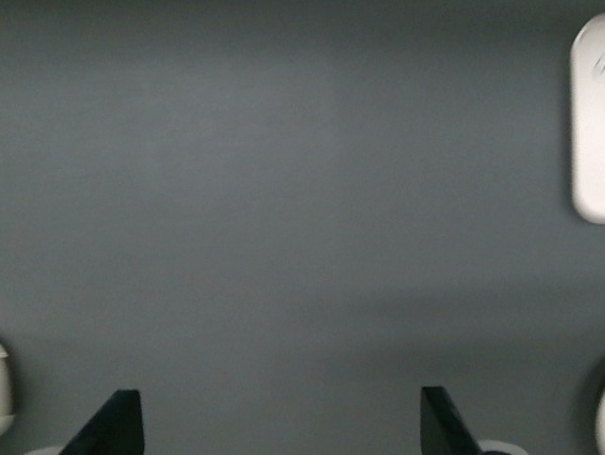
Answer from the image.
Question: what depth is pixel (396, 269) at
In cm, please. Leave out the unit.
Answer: 55.0

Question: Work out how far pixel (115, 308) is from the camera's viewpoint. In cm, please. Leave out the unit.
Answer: 56.3

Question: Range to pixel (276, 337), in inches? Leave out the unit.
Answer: 22.1

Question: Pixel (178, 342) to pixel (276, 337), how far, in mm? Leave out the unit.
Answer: 117

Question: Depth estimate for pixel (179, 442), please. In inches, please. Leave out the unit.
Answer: 22.6

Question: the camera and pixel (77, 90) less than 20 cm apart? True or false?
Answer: false

